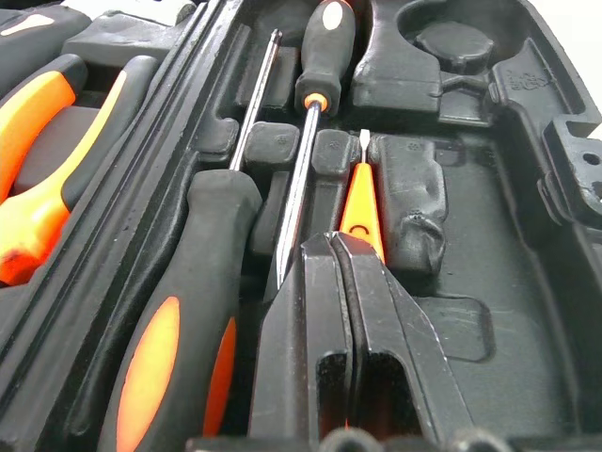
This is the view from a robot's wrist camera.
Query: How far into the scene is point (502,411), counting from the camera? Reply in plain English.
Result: Its depth is about 9.5 centimetres.
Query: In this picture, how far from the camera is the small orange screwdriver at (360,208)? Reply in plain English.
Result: It's roughly 11.3 centimetres from the lens.
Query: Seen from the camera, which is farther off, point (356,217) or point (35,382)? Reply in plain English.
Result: The farther one is point (356,217).
